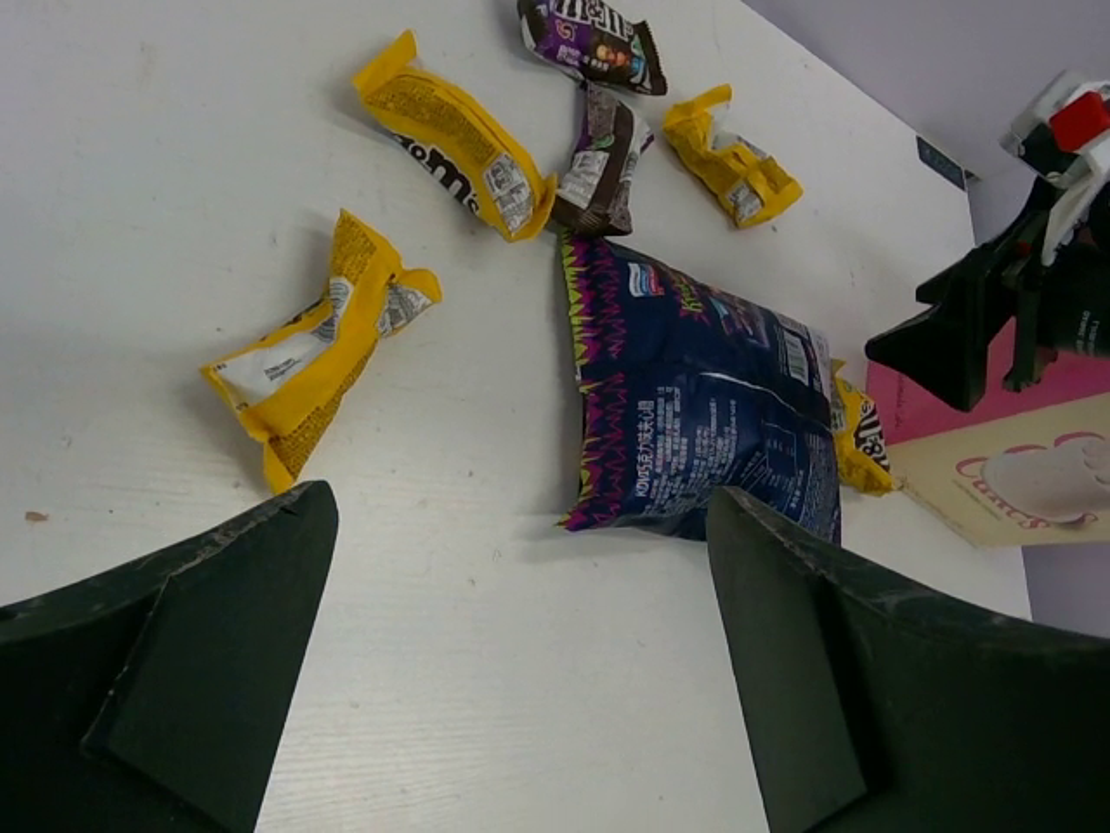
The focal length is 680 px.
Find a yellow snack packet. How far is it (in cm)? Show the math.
Location: (753, 190)
Edges: (690, 101), (772, 217)
Apparent size = √((772 − 690)² + (217 − 101)²) = 142 px
True size ≈ 11.0 cm
Distance from the camera = focal length × true size ÷ apparent size = 680 × 11.0 ÷ 142 = 52.7 cm
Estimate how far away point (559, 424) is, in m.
0.399
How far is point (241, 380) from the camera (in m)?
0.272
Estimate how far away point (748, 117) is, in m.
0.573
